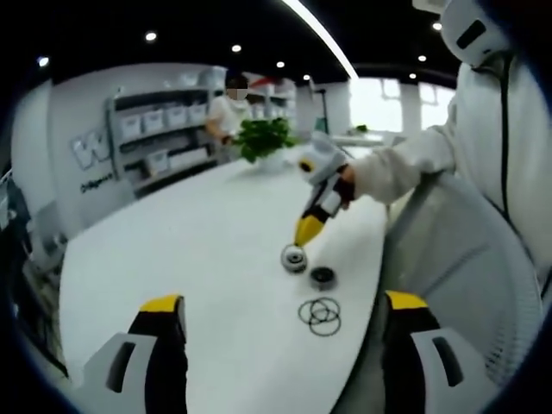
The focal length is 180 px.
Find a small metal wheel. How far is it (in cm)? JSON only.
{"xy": [294, 256], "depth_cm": 32.4}
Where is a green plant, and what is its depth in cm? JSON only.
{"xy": [260, 138], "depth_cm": 87.2}
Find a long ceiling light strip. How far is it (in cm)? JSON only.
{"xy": [346, 65], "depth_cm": 297.8}
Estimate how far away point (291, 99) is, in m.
4.123
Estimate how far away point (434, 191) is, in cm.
25.6
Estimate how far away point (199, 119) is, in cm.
208.1
